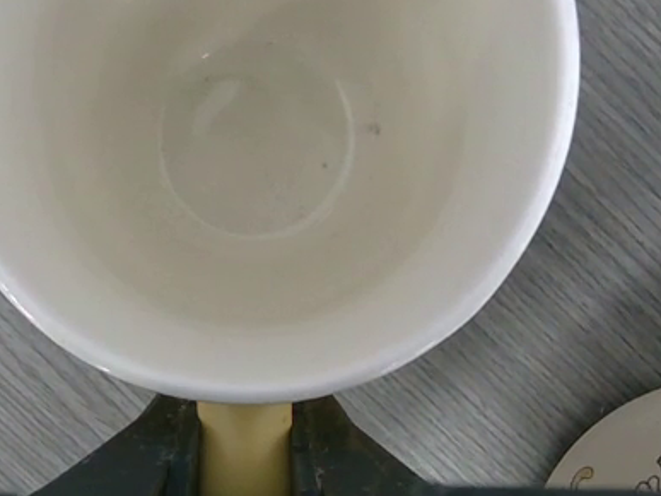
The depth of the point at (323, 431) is 106 mm.
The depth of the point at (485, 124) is 108 mm.
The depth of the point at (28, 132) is 106 mm.
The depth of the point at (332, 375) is 93 mm.
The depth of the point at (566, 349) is 206 mm.
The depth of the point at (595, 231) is 203 mm.
